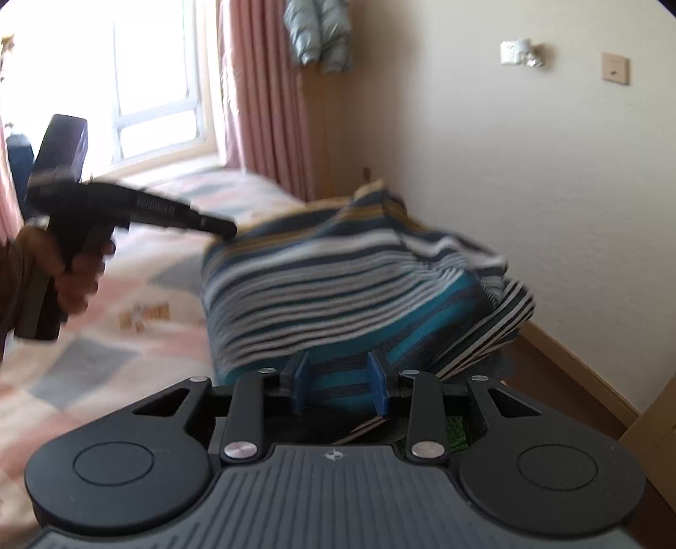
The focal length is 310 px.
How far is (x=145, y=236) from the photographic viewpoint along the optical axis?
58.8 centimetres

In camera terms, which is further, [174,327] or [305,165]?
[305,165]

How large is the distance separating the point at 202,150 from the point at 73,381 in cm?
243.4

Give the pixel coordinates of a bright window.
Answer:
(152,76)

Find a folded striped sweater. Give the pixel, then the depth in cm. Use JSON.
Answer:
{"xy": [338, 287], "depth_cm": 22.0}

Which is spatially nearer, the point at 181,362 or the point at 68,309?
the point at 68,309

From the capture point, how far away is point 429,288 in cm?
21.2

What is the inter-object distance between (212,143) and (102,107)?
1.064 m

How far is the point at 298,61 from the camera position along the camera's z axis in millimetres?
1370

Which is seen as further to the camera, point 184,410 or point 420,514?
point 184,410

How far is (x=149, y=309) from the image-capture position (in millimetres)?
390

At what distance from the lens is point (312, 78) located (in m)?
1.604

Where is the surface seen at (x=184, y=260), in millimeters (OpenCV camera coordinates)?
(-244, -43, 468)

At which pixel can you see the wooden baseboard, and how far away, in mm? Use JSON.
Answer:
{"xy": [579, 366], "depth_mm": 887}

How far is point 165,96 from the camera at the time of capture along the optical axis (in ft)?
6.377

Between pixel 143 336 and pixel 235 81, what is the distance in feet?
5.349

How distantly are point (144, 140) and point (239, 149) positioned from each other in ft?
3.773

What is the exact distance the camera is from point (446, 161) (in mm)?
1291

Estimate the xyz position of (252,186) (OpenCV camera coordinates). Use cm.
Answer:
(-24.8, -29.9, 88.0)

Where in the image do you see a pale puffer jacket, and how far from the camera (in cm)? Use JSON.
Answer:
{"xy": [317, 30], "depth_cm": 118.9}

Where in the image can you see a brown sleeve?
(16, 287)

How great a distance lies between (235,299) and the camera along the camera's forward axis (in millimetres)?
215
